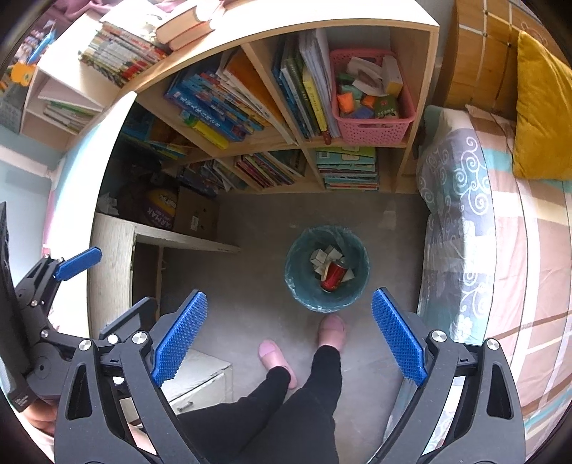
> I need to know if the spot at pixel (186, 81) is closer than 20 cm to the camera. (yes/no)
No.
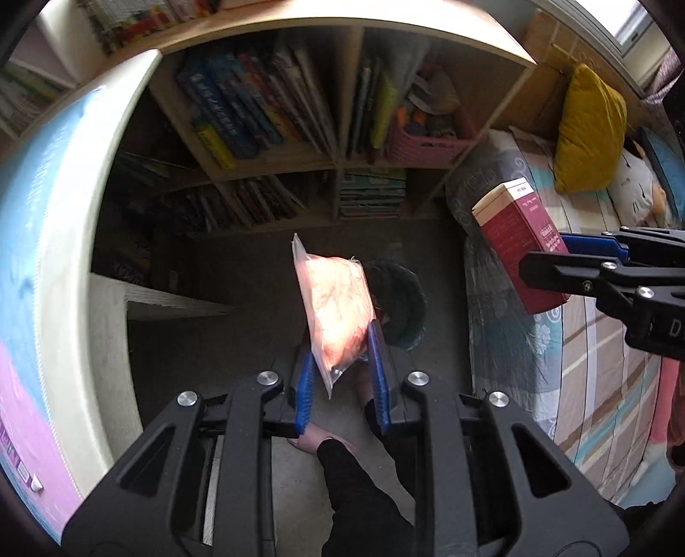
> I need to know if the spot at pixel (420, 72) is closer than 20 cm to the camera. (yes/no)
No.
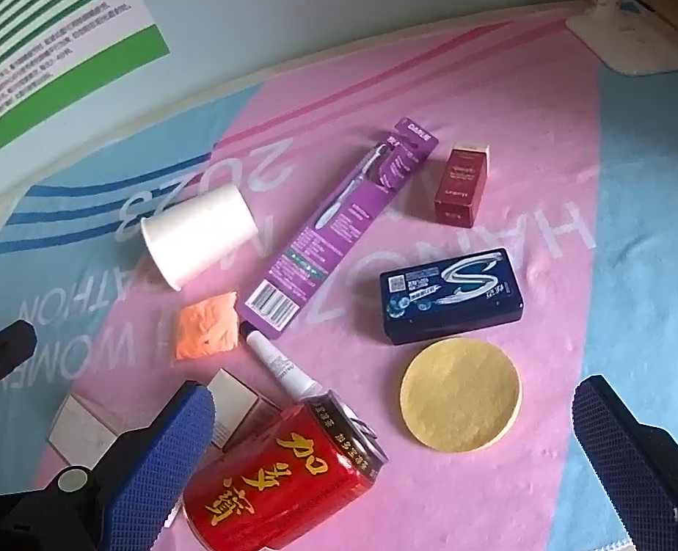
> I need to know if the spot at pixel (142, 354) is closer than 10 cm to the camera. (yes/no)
No.
